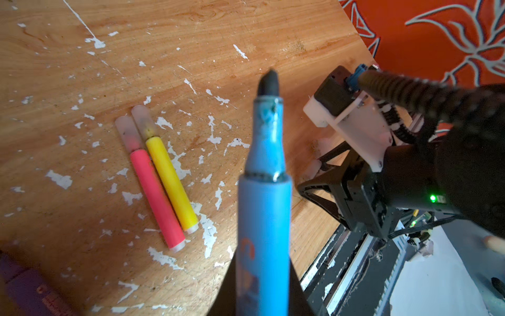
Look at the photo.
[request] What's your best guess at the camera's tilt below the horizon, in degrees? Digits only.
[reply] 62
